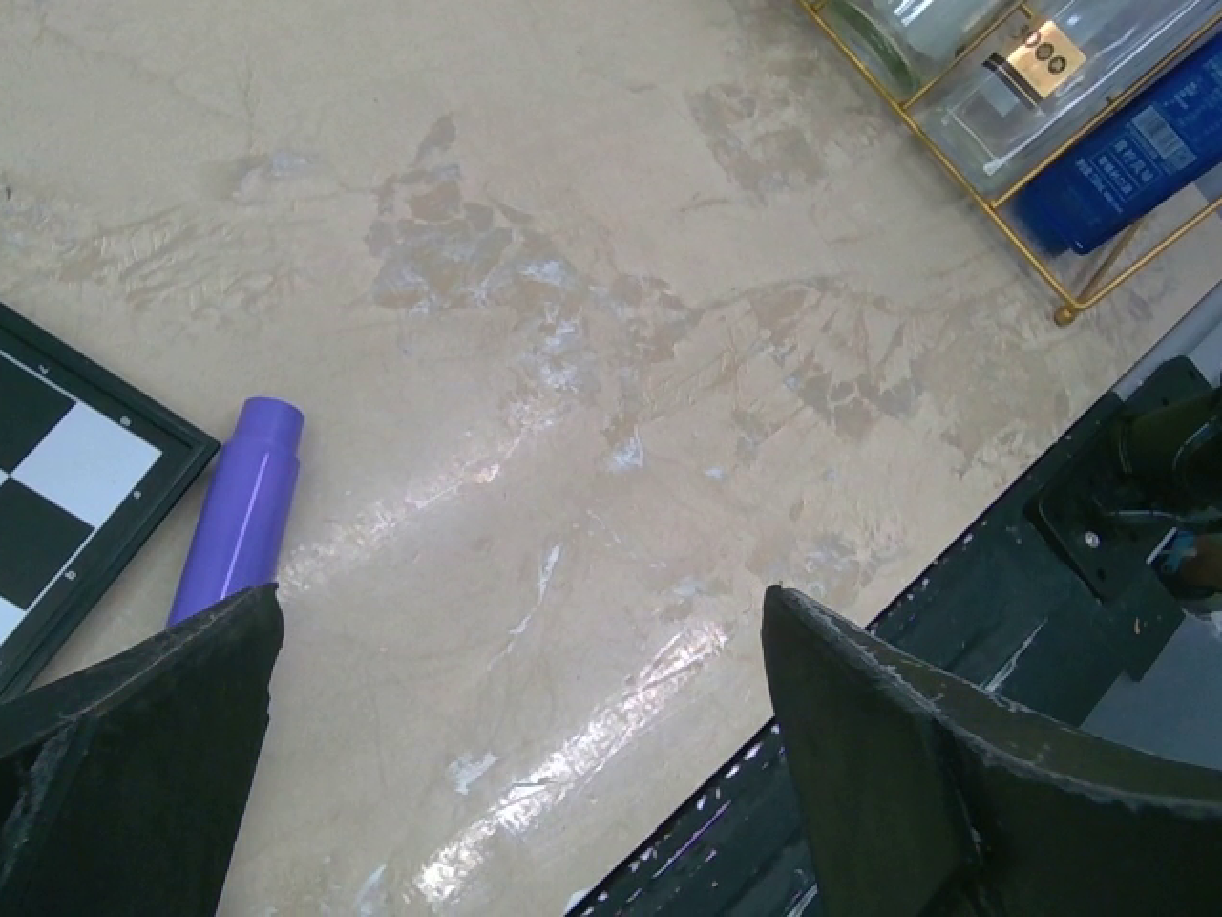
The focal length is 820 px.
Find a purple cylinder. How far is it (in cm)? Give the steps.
Pixel: (243, 507)
Endpoints: (202, 505), (282, 530)
Size in the image = sqrt((282 - 202)**2 + (530 - 505)**2) = 84 px
Actual size ~ 3.0 cm
Depth = focal length * actual size / size in the image = 820 * 3.0 / 84 = 29.3 cm
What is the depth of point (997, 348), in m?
0.505
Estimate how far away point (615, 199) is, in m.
0.442
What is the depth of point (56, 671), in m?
0.291
